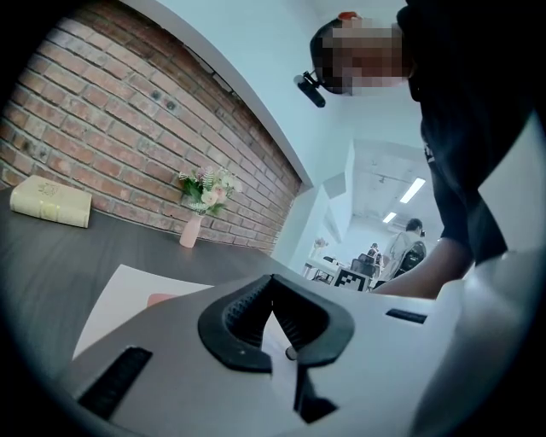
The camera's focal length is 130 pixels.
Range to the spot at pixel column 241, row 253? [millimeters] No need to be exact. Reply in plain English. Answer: The spot at pixel column 241, row 253 lies at roughly 645 millimetres from the camera.
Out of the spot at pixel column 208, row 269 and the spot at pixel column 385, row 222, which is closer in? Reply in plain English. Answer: In this photo, of the spot at pixel column 208, row 269 and the spot at pixel column 385, row 222, the one closer to the camera is the spot at pixel column 208, row 269.
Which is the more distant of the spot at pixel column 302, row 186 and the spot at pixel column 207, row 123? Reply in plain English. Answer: Given the spot at pixel column 302, row 186 and the spot at pixel column 207, row 123, the farther one from the lens is the spot at pixel column 302, row 186.
